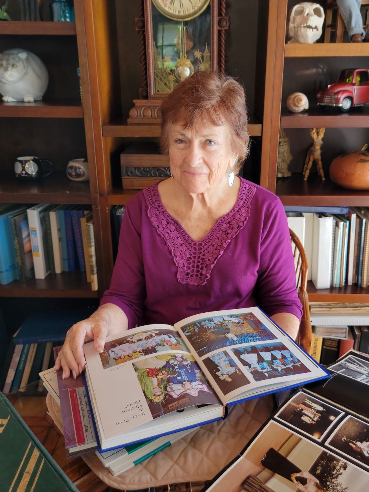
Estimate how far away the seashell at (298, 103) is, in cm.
156.0
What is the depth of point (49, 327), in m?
1.929
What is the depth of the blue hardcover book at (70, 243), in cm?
181.7
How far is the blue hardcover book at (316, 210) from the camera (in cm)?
169.7
